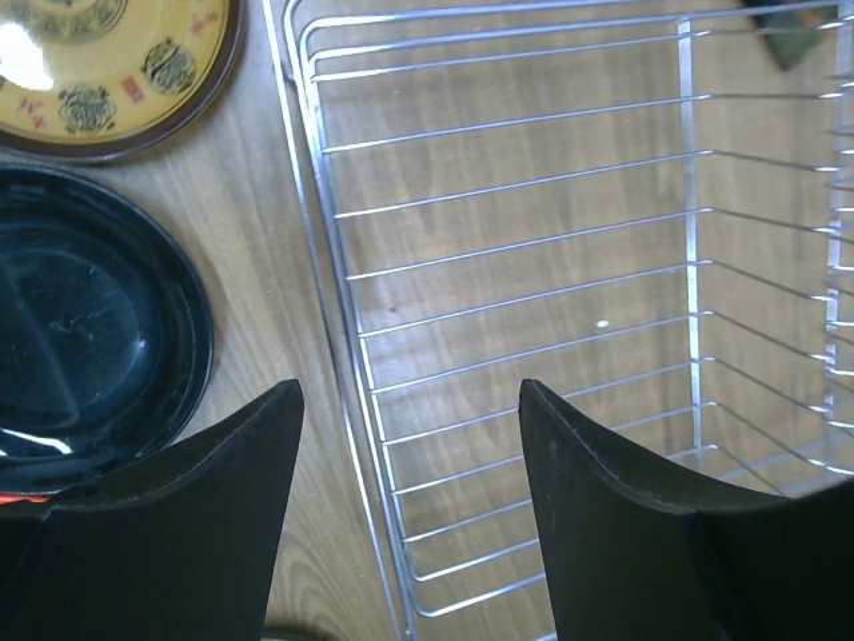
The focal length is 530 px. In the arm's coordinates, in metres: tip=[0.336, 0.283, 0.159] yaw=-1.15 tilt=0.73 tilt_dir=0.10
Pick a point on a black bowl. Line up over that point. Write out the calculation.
Black bowl: pixel (108, 326)
Spot straight below the gripper: (347, 313)
Error right in the picture ~ -0.115 m
Error up in the picture ~ 0.001 m
Picture right, in the arm's axes = (cos(yaw), sin(yaw)) = (cos(-1.15), sin(-1.15)) = (0.408, -0.913)
Picture up, in the arm's axes = (-sin(yaw), cos(yaw)) = (0.913, 0.408)
Move = error right * picture right + error up * picture up = -0.115 * (0.408, -0.913) + 0.001 * (0.913, 0.408) = (-0.046, 0.105) m
New position = tip + move = (0.336, 0.283) + (-0.046, 0.105) = (0.290, 0.388) m
Distance to move = sqrt((-0.046)**2 + 0.105**2) = 0.115 m
Lined up before moving (within 0.02 m)? 0.115 >= 0.02, so no
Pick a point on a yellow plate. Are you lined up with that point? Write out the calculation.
Yellow plate: pixel (102, 76)
Spot straight below the gripper: (347, 313)
Error right in the picture ~ -0.105 m
Error up in the picture ~ 0.114 m
Picture right, in the arm's axes = (cos(yaw), sin(yaw)) = (cos(-1.15), sin(-1.15)) = (0.408, -0.913)
Picture up, in the arm's axes = (-sin(yaw), cos(yaw)) = (0.913, 0.408)
Move = error right * picture right + error up * picture up = -0.105 * (0.408, -0.913) + 0.114 * (0.913, 0.408) = (0.061, 0.142) m
New position = tip + move = (0.336, 0.283) + (0.061, 0.142) = (0.397, 0.425) m
Distance to move = sqrt(0.061**2 + 0.142**2) = 0.155 m
Lined up (within 0.02 m)? 0.155 >= 0.02, so no
